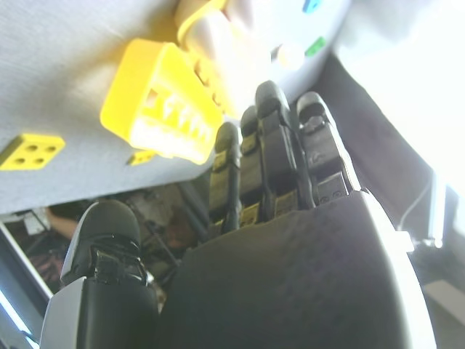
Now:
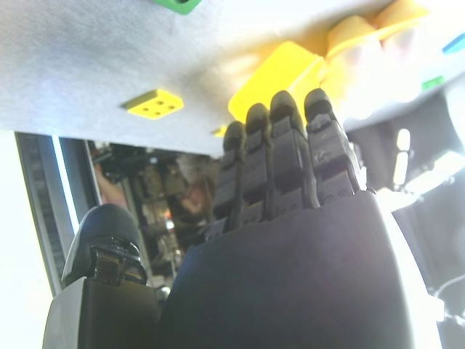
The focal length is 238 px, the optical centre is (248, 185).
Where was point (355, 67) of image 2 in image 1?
[209, 41]
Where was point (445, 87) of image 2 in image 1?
[332, 47]
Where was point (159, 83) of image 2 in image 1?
[18, 126]
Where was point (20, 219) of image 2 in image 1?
out of view
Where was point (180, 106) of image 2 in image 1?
[61, 144]
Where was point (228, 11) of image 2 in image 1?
[40, 24]
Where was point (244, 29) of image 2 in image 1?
[74, 38]
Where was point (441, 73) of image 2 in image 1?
[319, 35]
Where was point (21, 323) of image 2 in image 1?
out of view
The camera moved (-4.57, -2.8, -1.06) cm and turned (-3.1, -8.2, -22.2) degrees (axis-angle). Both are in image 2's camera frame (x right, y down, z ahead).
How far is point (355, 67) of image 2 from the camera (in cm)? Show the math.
Same point in image 1: (209, 41)
Lens distortion: small
Without the rotation = (209, 41) rotated by (3.1, 8.2, 22.2) degrees = (304, 25)
Shift in x = 304 - 355 = -51 px
Pixels from centre = 304 - 248 = 56 px
Depth = (focal length · move right - pixels from centre · move ahead) / shift = (238 · (-4.57) - 56 · (-1.06)) / (-51) = (-1087.66 - (-59.36)) / (-51) = -1028.3 / (-51) = 20.2 cm
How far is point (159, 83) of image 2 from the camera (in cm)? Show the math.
Same point in image 1: (18, 126)
Lens distortion: too large to triangulate
Estimated depth ≈ 22.5 cm
